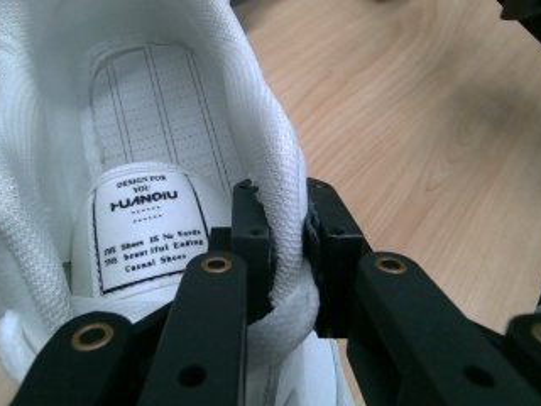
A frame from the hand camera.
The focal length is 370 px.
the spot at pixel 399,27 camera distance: 15.4 inches
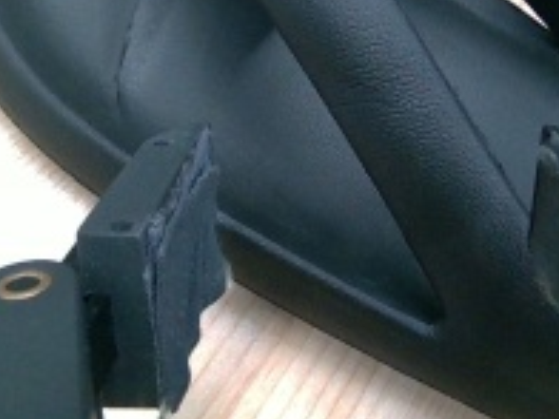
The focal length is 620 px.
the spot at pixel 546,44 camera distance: 6.7 inches
